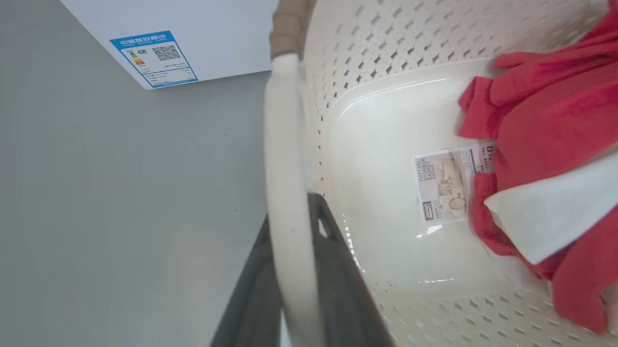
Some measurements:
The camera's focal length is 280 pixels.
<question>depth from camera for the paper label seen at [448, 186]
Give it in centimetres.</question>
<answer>24.8 centimetres, roughly.</answer>
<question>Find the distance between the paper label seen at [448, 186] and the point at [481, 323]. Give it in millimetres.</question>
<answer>Approximately 110 millimetres.</answer>
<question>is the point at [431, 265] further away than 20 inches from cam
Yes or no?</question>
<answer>No.</answer>
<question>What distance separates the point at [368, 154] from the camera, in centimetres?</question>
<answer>The point at [368, 154] sits about 23.9 centimetres away.</answer>
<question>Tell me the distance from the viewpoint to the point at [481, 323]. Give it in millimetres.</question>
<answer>Roughly 215 millimetres from the viewpoint.</answer>
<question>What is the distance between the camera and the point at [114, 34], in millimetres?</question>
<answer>About 260 millimetres from the camera.</answer>
